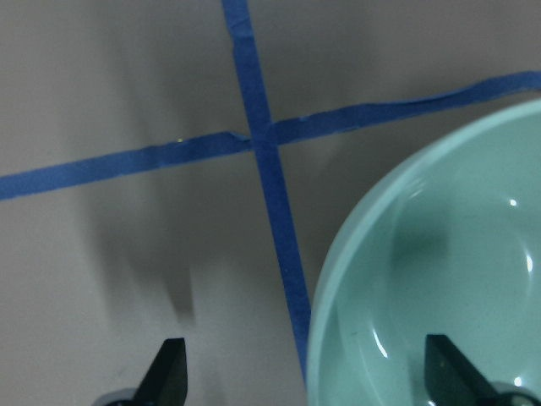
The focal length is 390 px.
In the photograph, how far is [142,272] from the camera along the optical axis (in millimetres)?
170

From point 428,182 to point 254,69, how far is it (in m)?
0.086

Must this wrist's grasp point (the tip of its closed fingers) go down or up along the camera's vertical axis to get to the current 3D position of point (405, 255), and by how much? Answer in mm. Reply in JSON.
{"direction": "up", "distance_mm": 36}

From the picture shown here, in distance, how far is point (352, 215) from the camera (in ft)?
0.565

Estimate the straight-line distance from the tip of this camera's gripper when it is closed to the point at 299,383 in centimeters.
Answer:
3.5

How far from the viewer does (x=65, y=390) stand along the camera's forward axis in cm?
17.5

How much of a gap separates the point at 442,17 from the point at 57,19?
156mm

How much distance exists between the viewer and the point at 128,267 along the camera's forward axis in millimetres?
170

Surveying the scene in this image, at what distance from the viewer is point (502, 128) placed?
167mm

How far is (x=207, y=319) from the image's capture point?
0.176 m

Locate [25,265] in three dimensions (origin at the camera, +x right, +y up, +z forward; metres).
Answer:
(-0.105, -0.026, 0.166)

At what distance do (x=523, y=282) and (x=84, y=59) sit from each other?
0.683 feet

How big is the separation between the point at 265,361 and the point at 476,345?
0.312 ft

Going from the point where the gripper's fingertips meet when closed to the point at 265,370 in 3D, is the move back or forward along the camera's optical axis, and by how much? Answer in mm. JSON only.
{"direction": "forward", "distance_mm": 21}

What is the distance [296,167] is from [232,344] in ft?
0.279

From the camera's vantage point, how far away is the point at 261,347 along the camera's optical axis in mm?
179

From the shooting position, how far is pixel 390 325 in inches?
6.78

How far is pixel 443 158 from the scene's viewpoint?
0.164 metres

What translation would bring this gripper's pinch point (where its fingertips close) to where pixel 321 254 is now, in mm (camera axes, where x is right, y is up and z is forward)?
(9, 35, 15)

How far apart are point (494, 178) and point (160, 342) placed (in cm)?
16.1

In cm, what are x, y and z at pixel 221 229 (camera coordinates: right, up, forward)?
(-2.2, -1.1, 17.0)

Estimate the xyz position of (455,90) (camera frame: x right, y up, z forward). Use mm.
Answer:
(79, 50, 170)
